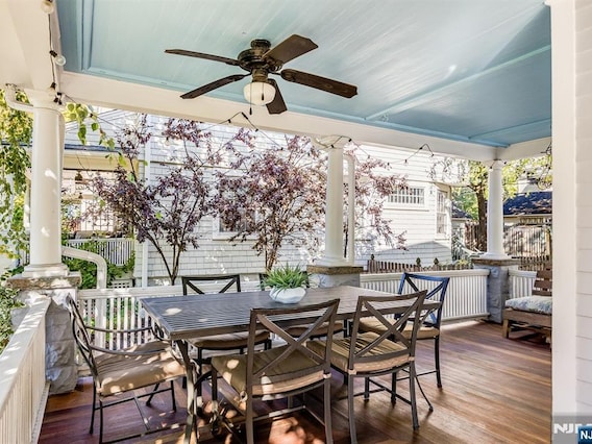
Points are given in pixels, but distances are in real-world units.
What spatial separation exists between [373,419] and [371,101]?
10.5 ft

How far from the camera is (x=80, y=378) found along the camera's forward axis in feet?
12.6

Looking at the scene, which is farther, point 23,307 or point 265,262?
point 265,262

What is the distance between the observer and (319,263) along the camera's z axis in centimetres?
525

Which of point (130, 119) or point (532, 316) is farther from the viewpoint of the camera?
point (130, 119)

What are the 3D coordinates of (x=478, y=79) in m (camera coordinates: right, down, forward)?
(1.75, -1.37, 3.86)

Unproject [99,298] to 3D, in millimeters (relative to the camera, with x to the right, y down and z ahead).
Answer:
(-2012, 783, 3984)

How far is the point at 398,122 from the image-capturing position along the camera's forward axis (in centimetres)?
537

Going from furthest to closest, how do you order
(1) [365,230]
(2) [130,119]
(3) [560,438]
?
(1) [365,230] > (2) [130,119] > (3) [560,438]

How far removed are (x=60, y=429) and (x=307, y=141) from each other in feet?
19.0

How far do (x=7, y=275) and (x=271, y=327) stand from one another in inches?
157

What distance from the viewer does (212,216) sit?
7.06 metres

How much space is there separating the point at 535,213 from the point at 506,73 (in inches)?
427

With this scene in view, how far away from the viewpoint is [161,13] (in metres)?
2.64

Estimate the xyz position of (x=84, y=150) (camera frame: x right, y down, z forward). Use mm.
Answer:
(-3686, -1246, 6787)

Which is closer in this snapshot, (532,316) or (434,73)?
(434,73)

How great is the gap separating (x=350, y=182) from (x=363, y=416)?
10.2ft

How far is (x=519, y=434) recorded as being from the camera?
2949mm

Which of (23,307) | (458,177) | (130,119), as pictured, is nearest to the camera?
(23,307)

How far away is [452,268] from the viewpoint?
7248mm

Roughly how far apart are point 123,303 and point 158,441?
6.12 ft

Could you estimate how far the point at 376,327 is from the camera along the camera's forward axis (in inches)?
152

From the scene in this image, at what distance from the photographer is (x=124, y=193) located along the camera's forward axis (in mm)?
6385
